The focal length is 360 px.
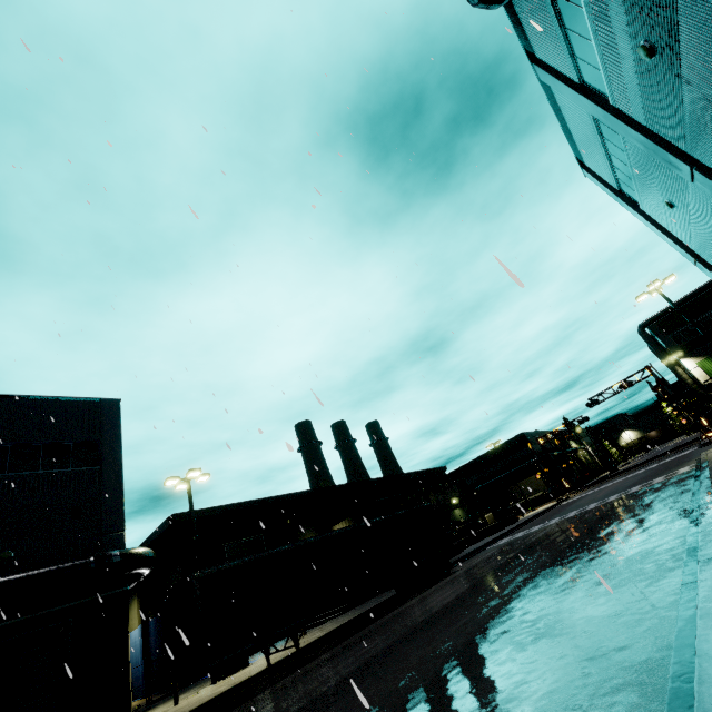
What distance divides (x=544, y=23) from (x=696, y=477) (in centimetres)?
1830

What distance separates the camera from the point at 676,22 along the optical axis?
269 inches

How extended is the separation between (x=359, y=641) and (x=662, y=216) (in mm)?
21326

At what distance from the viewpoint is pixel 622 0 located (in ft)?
24.8

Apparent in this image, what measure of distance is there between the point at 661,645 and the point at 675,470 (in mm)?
25601

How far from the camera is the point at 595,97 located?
1188cm

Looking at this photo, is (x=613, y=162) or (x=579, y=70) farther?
(x=613, y=162)

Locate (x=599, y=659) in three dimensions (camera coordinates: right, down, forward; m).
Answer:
(3.10, 3.86, 4.54)

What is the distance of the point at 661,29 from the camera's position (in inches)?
287

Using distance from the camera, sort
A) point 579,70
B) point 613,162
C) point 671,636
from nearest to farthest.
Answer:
1. point 671,636
2. point 579,70
3. point 613,162

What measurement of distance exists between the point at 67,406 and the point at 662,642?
24.4 m

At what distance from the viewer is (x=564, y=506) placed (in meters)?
34.9

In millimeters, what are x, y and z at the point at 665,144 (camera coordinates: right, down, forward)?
(9063, -6200, 10414)

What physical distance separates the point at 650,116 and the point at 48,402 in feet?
90.9

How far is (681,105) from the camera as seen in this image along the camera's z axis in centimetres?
863

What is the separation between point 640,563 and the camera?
298 inches

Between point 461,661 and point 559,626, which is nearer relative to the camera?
point 559,626

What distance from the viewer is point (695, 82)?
766 cm

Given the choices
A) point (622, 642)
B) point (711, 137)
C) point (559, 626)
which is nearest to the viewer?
point (622, 642)

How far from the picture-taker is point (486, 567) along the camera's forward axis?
17016 millimetres

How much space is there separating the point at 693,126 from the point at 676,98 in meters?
0.89

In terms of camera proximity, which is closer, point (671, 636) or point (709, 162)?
point (671, 636)

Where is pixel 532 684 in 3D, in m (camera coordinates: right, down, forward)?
(2.30, 4.29, 4.64)
